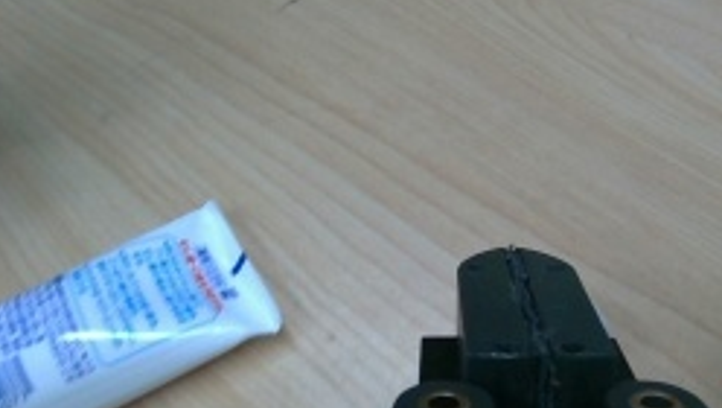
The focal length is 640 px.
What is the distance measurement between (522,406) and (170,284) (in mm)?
148

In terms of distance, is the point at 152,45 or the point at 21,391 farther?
the point at 152,45

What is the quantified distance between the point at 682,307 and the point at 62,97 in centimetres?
27.5

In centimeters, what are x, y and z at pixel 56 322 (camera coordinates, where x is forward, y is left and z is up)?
(18.5, 8.2, -3.3)

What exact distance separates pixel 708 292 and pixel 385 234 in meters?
0.101

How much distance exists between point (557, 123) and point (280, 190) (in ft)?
0.336

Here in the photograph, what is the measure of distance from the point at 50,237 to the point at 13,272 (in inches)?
0.67

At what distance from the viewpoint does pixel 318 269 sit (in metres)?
0.207

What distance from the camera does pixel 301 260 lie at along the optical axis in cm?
21.1

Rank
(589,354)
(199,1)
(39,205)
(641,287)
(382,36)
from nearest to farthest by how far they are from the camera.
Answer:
1. (589,354)
2. (641,287)
3. (39,205)
4. (382,36)
5. (199,1)

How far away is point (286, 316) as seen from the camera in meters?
0.198

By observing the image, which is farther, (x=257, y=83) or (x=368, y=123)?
(x=257, y=83)

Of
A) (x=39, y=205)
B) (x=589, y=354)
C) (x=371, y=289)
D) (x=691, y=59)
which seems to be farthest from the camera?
(x=39, y=205)

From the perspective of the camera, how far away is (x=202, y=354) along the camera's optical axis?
18.5 centimetres

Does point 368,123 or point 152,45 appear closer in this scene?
point 368,123

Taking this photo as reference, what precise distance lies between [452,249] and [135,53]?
0.654 feet

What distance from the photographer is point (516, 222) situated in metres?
0.199

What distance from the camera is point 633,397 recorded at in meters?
0.066

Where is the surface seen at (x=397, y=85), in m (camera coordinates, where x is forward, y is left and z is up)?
(0.260, -0.016, 0.047)

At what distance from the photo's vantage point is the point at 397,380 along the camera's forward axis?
0.174 metres

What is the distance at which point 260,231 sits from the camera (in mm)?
225

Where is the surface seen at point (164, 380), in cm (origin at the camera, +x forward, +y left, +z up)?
(18.6, 5.5, -5.0)

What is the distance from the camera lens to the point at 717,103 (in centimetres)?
21.1
